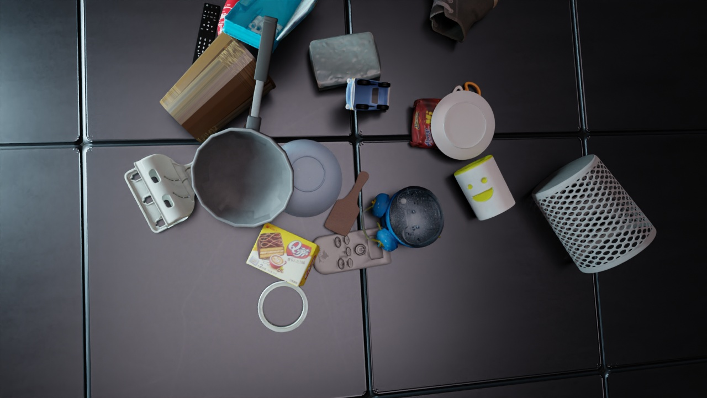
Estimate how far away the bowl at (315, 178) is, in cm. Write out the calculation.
Opposite edges: (307, 139), (307, 217)
Actual size ~ 14.5 cm
Size in the image = 217 - 139 = 78 px
Focal length ~ 510 px
Distance = focal length * actual size / size in the image = 510 * 14.5 / 78 = 94.8 cm
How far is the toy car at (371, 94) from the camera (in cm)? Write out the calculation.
Opposite edges: (345, 94), (389, 94)
Actual size ~ 8.2 cm
Size in the image = 389 - 345 = 44 px
Distance = focal length * actual size / size in the image = 510 * 8.2 / 44 = 95.0 cm
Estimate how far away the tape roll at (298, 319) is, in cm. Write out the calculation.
Opposite edges: (282, 281), (282, 332)
Actual size ~ 9.6 cm
Size in the image = 332 - 281 = 51 px
Distance = focal length * actual size / size in the image = 510 * 9.6 / 51 = 96.0 cm
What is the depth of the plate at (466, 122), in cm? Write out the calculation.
Opposite edges: (460, 86), (461, 160)
Actual size ~ 14.6 cm
Size in the image = sqrt((461 - 460)**2 + (160 - 86)**2) = 74 px
Distance = focal length * actual size / size in the image = 510 * 14.6 / 74 = 100.6 cm
